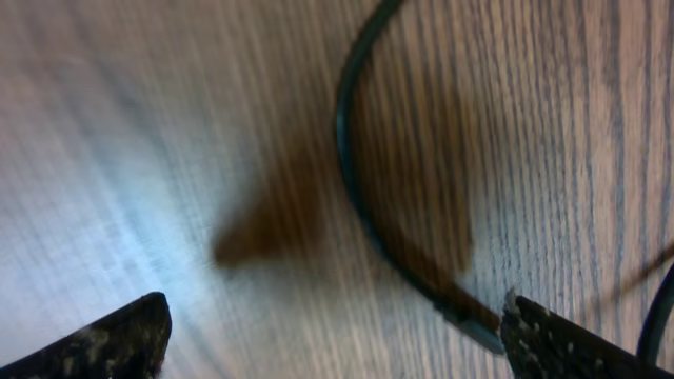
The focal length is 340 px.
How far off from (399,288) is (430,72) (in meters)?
0.068

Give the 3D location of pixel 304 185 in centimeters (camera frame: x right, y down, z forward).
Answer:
(-1.0, -0.1, 10.4)

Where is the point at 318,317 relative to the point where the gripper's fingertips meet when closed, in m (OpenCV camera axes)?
(-0.006, 0.009, 0.021)

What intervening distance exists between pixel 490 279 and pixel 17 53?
0.156 meters

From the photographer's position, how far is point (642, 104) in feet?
0.322

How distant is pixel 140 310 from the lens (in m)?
0.081

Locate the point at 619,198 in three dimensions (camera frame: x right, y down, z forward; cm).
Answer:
(8.8, 0.3, 10.6)

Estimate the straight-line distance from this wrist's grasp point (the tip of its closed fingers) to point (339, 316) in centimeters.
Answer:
2.3

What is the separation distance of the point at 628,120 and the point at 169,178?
0.451ft

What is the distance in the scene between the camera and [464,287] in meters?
0.113

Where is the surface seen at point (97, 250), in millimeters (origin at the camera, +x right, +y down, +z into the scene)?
(-77, 19, 109)

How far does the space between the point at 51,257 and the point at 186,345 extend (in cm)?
5.3

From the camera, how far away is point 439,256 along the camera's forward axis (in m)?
0.110

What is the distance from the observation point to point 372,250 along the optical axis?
0.359 ft

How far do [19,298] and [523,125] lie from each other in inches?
6.72

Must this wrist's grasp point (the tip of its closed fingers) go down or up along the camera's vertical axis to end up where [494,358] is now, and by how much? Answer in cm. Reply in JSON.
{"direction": "down", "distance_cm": 2.6}

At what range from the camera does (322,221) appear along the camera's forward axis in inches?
4.20

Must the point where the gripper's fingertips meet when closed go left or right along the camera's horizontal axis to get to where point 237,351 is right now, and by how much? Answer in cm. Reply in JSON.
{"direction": "left", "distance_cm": 3.4}

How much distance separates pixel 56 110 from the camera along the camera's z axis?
0.098 m

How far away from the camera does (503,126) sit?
0.099 metres

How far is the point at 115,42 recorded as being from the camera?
9.3 centimetres

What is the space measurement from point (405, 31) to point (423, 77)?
0.044 ft
